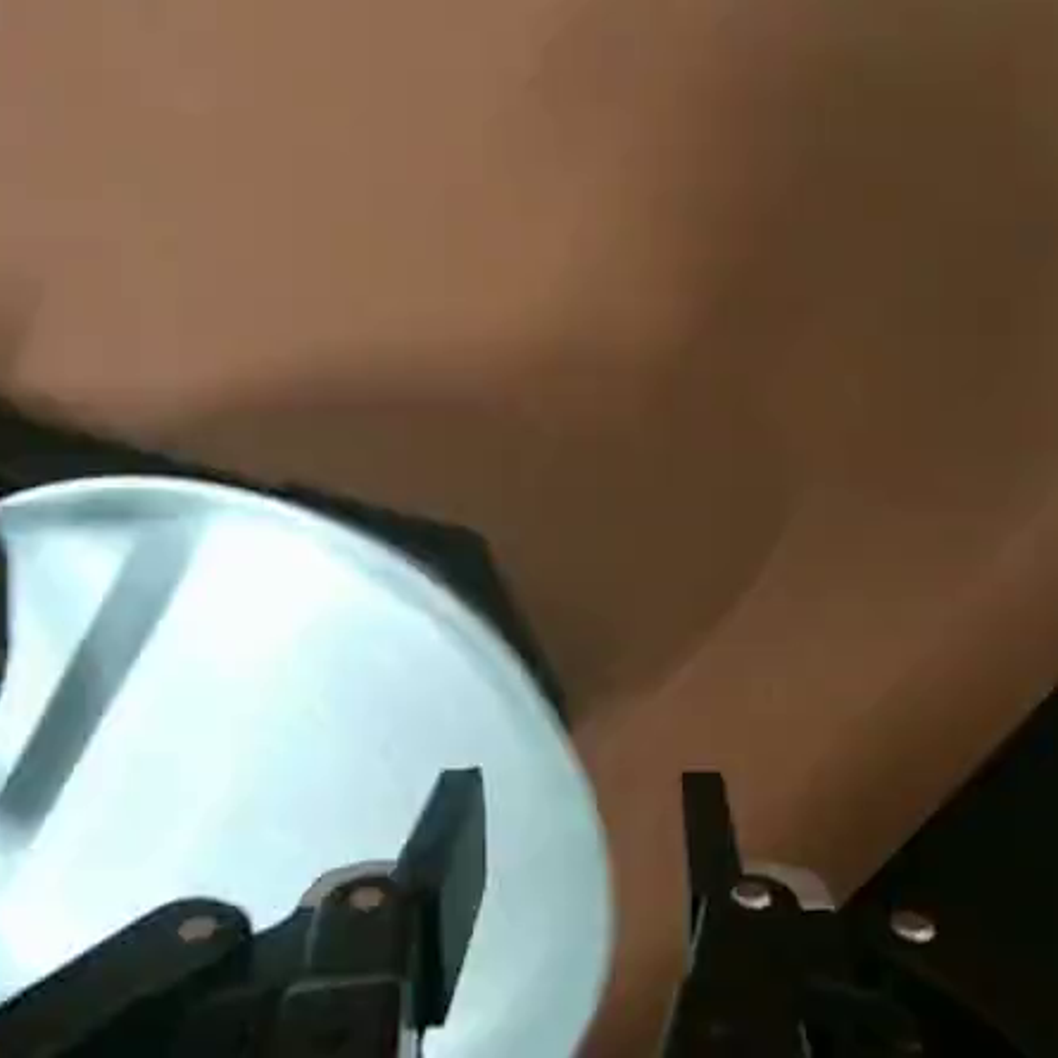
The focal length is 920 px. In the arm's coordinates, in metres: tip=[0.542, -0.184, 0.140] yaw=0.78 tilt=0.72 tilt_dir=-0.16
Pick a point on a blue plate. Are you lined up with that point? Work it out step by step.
Blue plate: pixel (231, 726)
Spot straight below the gripper: (376, 413)
Error right in the picture ~ -0.060 m
Error up in the picture ~ -0.056 m
Picture right, in the arm's axes = (cos(yaw), sin(yaw)) = (cos(0.78), sin(0.78)) = (0.711, 0.703)
Picture up, in the arm's axes = (-sin(yaw), cos(yaw)) = (-0.703, 0.711)
Move = error right * picture right + error up * picture up = -0.060 * (0.711, 0.703) + (-0.056) * (-0.703, 0.711) = (-0.003, -0.082) m
Target = tip + move = (0.542, -0.184) + (-0.003, -0.082) = (0.539, -0.266) m
Length of the move = sqrt((-0.003)**2 + (-0.082)**2) = 0.082 m
Lined up (within 0.02 m)? 0.082 >= 0.02, so no
